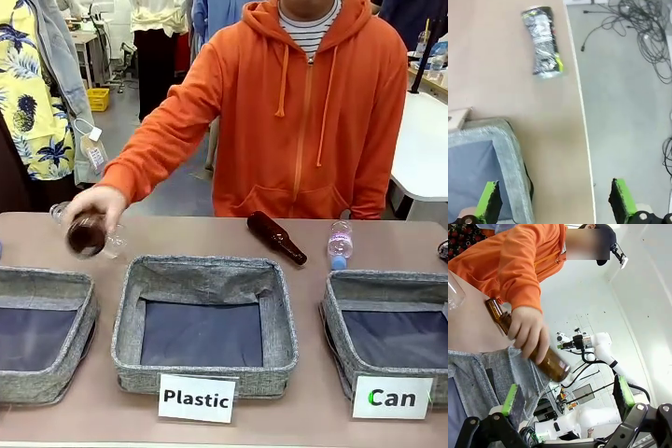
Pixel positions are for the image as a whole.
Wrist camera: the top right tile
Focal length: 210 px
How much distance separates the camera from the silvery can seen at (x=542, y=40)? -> 304mm.
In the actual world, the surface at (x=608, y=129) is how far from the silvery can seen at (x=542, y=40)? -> 1064mm.
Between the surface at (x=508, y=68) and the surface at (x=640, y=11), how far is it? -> 1322mm.
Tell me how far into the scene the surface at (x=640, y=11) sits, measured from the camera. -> 1281mm.
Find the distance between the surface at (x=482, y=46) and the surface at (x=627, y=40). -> 1170mm.
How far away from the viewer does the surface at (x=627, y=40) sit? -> 1276mm.
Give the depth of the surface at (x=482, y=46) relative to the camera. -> 328mm.
